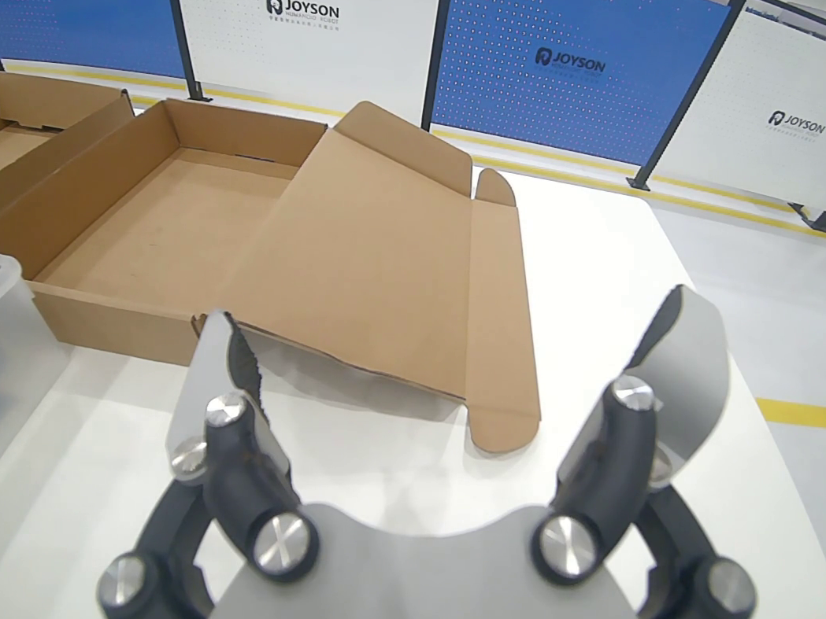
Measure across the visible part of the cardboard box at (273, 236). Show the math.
True span ≈ 48.1 cm
Opposite edges: (45, 178), (526, 302)
Span in pixels = √((526 - 45)² + (302 - 178)²) = 497 px
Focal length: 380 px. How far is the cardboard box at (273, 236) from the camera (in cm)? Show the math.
Distance from the camera = focal length · true span / span in pixels = 380 · 48.1 / 497 = 36.8 cm
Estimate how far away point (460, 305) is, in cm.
37.1
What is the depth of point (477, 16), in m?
1.931
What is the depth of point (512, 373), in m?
0.334
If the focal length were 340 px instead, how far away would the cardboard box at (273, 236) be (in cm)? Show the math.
Distance from the camera = focal length · true span / span in pixels = 340 · 48.1 / 497 = 32.9 cm
